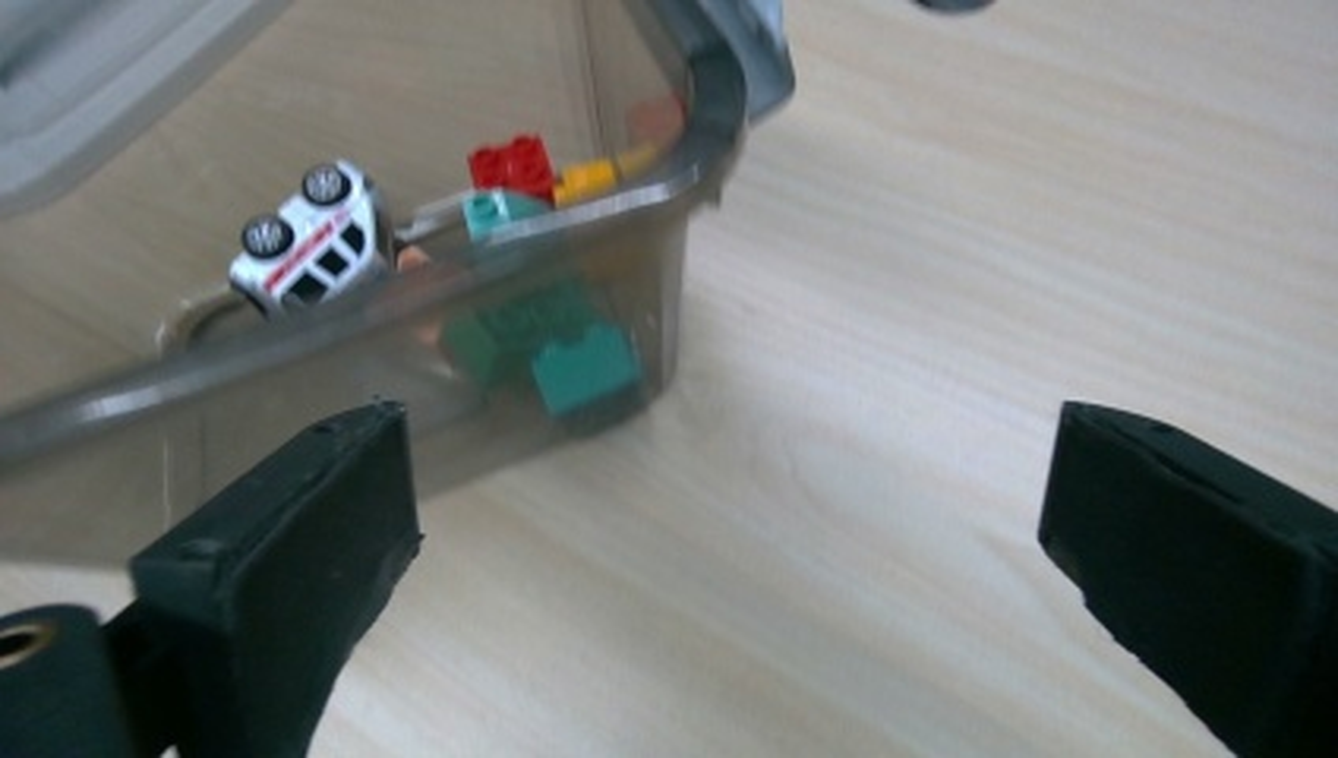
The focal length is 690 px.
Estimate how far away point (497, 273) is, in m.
0.125
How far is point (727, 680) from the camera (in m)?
0.210
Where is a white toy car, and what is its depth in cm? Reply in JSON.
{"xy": [317, 247], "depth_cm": 24.3}
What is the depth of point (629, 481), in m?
0.240
